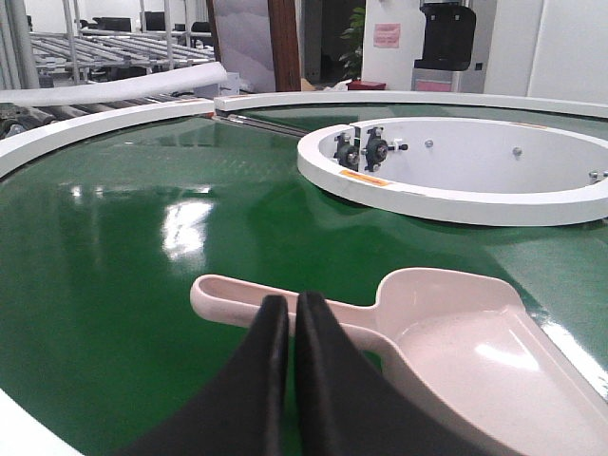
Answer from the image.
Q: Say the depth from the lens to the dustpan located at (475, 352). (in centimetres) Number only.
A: 37.6
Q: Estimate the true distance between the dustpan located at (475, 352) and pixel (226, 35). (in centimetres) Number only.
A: 201.9
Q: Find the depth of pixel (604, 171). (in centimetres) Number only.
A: 85.4
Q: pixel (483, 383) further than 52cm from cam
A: nope
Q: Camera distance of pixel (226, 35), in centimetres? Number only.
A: 213.3
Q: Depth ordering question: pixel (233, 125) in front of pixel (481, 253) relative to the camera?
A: nope
